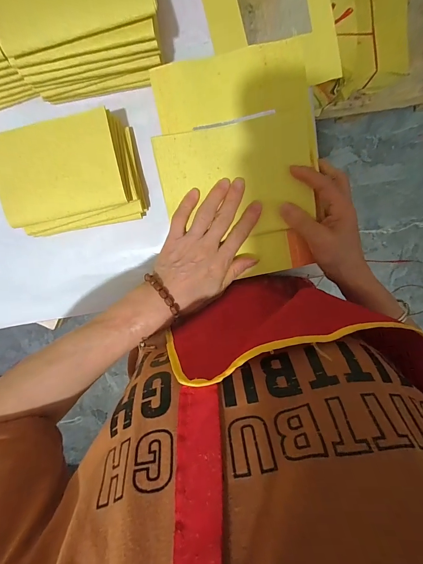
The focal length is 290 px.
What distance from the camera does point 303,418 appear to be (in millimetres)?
162

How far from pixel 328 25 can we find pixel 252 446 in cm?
49.9

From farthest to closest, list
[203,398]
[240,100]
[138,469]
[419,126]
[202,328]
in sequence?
[419,126], [240,100], [202,328], [203,398], [138,469]

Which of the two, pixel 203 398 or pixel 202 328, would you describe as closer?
pixel 203 398

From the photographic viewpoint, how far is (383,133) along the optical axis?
125.4 centimetres

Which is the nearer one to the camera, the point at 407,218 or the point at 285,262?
the point at 285,262

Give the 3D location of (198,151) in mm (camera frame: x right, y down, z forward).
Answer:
(-13, -134, 296)

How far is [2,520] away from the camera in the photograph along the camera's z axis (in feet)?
0.583

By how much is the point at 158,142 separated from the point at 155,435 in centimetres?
26.0

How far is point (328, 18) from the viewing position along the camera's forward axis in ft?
1.241

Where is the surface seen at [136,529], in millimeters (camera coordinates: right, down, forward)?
(-36, 119, 139)

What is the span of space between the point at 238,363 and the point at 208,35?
42.7cm

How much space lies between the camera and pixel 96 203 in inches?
14.17

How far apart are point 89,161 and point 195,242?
17.5 cm

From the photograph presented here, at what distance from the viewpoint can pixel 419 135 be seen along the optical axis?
1.264 meters

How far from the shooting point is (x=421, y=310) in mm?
1428

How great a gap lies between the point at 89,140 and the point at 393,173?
140.0 centimetres

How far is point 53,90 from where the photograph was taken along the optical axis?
1.189ft

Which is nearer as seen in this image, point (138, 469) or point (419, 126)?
point (138, 469)

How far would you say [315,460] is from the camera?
14.5cm

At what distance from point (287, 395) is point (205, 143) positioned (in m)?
0.248

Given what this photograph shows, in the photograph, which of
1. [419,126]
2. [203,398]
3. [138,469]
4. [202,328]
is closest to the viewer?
[138,469]

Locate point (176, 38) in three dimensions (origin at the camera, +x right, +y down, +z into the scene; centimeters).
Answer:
(-4.7, -32.5, 38.4)
